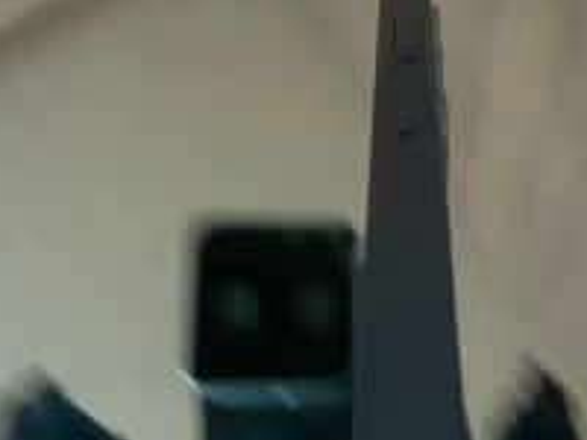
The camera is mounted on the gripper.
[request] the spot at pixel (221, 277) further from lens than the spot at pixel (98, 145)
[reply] No
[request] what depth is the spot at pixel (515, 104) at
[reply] Estimated at 55cm.
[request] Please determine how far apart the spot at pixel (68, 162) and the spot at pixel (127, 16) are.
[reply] Looks like 16cm.
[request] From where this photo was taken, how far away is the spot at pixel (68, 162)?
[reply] Around 99cm.
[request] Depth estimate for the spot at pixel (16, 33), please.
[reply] That's 103cm.
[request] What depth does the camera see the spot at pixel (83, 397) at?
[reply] Maybe 94cm.
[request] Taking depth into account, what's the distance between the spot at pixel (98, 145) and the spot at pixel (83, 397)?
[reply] My estimate is 25cm.
